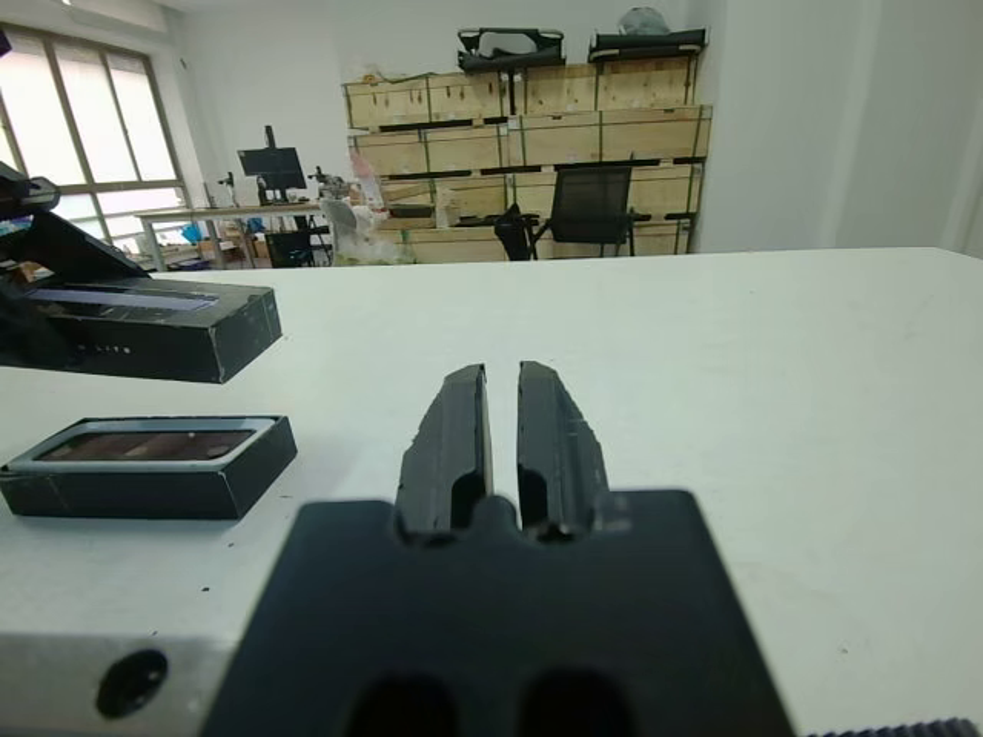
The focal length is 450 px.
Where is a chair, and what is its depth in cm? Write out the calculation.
Location: (592, 208)
Endpoints: (584, 165), (586, 243)
Size in the image = sqrt((586 - 584)**2 + (243 - 165)**2) = 78 px
True size ~ 38.5 cm
Distance from the camera = focal length * true size / size in the image = 450 * 38.5 / 78 = 222.1 cm
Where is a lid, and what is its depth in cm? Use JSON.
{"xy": [146, 326], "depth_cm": 17.5}
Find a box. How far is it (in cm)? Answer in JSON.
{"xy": [146, 484], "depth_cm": 17.4}
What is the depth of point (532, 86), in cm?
259.6
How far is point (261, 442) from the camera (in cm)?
19.3
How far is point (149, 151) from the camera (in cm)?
429.4
